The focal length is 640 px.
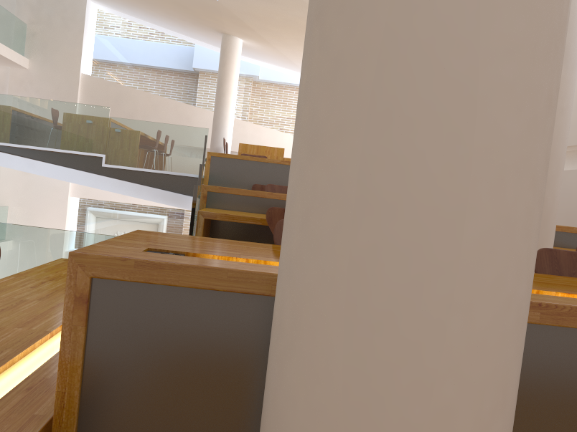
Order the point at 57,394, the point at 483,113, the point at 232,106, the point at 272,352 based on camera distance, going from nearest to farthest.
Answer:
1. the point at 483,113
2. the point at 272,352
3. the point at 57,394
4. the point at 232,106

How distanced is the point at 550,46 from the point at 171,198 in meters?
9.73

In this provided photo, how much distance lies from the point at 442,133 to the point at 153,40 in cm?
1494

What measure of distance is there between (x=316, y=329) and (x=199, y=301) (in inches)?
17.7

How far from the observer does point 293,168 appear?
1051mm

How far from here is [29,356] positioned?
1899 millimetres

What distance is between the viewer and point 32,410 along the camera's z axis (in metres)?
1.42

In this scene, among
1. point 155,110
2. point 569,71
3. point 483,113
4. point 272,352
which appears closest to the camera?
point 483,113

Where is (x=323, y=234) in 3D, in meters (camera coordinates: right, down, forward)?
(0.05, 0.03, 0.96)

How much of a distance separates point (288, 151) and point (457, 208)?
46.2 feet

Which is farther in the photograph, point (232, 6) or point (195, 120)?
point (195, 120)

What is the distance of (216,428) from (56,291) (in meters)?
1.74

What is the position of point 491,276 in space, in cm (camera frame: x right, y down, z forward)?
(29, 9, 92)

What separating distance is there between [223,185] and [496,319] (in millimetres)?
7067

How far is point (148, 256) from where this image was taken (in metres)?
1.38

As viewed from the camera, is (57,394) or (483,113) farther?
(57,394)

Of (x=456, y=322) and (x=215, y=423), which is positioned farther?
(x=215, y=423)

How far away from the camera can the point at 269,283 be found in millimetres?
1337

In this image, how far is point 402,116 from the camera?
897 millimetres

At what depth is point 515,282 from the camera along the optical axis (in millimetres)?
947

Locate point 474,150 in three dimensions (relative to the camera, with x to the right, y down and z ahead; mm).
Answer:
(261, -91, 893)

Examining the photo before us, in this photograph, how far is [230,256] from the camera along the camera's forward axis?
5.19ft

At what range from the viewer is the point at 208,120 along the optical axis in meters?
14.8
